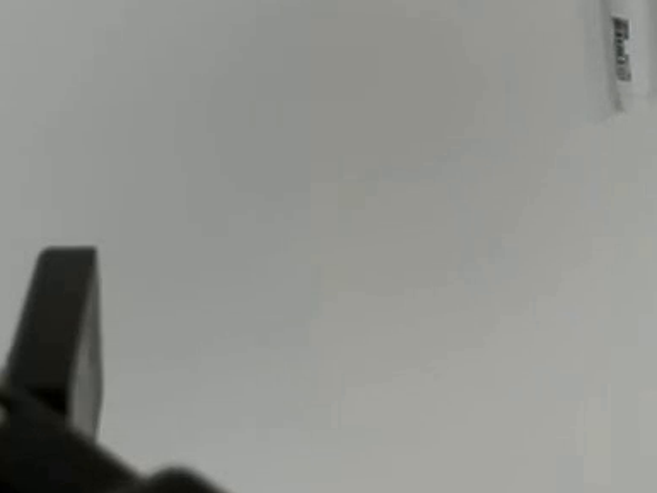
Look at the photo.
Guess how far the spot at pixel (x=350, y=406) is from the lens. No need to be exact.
About 56 cm.
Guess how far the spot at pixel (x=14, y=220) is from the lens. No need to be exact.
About 50 cm.
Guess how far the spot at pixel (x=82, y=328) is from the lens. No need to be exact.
About 13 cm.
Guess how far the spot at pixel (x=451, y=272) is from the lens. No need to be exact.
About 54 cm.
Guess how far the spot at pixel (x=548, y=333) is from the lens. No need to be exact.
About 55 cm.
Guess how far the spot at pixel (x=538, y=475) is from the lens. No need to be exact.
About 59 cm.
